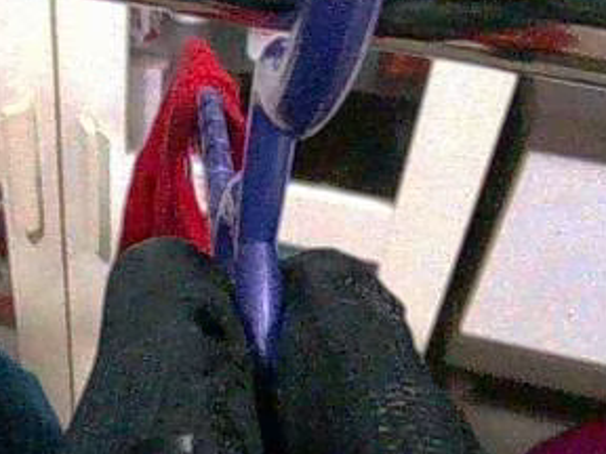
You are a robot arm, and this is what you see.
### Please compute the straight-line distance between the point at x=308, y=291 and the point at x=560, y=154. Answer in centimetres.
roughly 64.0 centimetres

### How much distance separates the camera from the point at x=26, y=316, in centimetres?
roughly 87.1 centimetres

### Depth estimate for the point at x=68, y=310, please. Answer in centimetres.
roughly 86.3 centimetres

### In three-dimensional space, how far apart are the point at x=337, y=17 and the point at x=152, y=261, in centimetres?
roughly 3.4 centimetres

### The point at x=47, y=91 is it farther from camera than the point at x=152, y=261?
yes

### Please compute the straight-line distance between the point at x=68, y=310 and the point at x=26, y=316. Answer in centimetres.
roughly 5.0 centimetres

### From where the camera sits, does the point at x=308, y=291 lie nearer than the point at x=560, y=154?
yes

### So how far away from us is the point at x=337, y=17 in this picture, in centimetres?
roughly 6.7 centimetres

